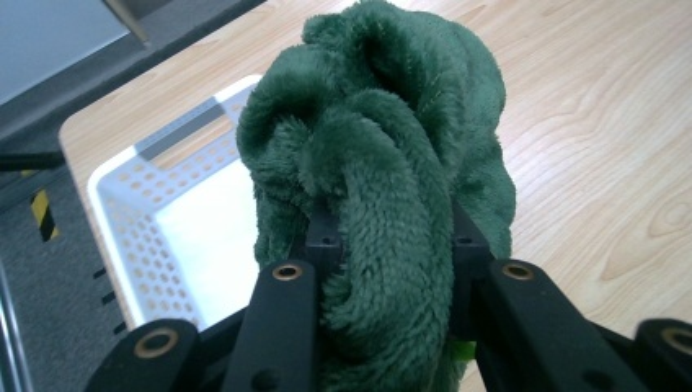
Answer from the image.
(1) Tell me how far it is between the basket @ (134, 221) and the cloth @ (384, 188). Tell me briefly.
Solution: Around 30.5 cm.
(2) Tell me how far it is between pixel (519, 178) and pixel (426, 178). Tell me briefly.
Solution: Around 27.9 cm.
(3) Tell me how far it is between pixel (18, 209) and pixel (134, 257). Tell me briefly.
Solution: Around 119.8 cm.
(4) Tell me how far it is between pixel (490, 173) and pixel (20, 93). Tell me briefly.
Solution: Around 159.4 cm.
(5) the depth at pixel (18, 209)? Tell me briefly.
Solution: Its depth is about 110.4 cm.
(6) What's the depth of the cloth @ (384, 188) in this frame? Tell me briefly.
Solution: The camera is 7.3 cm from the cloth @ (384, 188).
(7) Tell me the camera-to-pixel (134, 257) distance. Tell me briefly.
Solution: Estimated at 27.4 cm.
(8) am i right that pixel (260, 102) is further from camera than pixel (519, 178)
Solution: no
